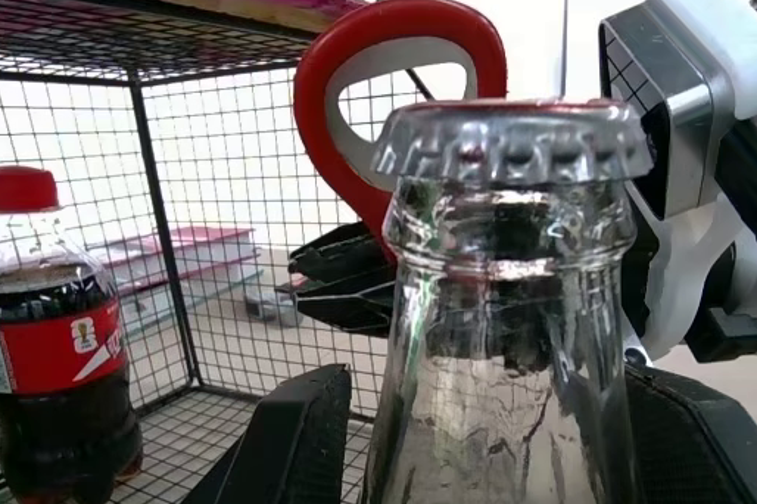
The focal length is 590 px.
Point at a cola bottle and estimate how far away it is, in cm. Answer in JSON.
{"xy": [37, 302], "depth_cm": 25.6}
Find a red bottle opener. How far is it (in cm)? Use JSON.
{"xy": [407, 31], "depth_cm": 11.0}
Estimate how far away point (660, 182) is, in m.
0.135
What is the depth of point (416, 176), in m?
0.072
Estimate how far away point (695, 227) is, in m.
0.151
